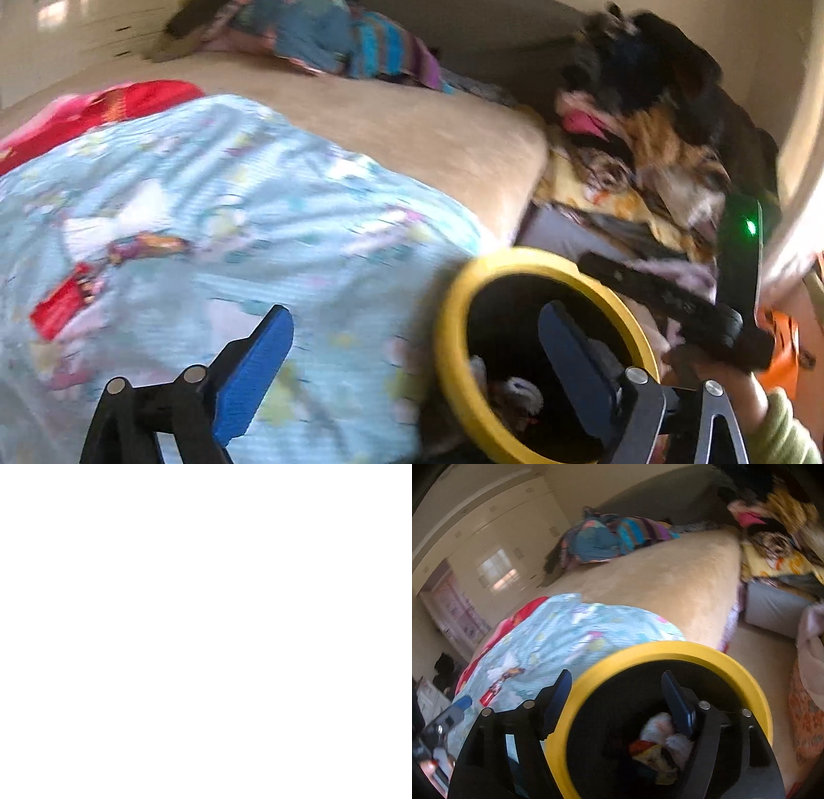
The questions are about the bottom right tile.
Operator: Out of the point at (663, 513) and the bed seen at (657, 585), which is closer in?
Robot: The bed seen at (657, 585)
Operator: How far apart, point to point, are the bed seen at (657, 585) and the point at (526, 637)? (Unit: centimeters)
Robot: 49.4cm
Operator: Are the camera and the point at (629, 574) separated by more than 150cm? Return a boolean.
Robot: False
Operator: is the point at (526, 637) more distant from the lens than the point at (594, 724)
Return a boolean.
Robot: True
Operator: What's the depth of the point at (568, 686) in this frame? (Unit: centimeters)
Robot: 11.3cm
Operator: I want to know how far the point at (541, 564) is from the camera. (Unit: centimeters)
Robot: 249.6cm
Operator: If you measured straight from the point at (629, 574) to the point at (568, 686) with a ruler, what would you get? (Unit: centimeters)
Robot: 59.5cm
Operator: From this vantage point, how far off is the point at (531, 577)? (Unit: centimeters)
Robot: 246.3cm
